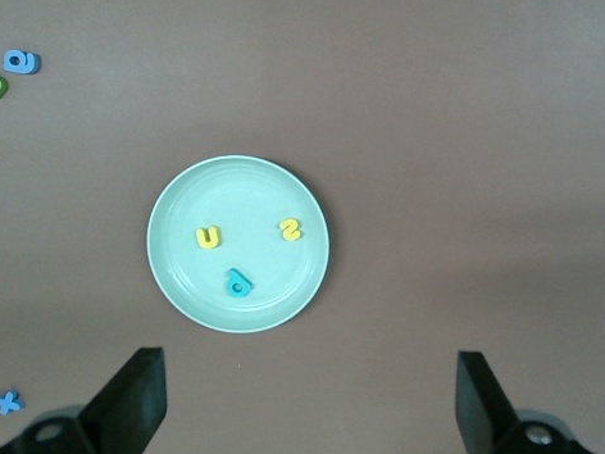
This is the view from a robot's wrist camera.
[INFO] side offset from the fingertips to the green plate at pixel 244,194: left by 0.101 m
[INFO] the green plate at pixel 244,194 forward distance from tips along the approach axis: 0.392 m
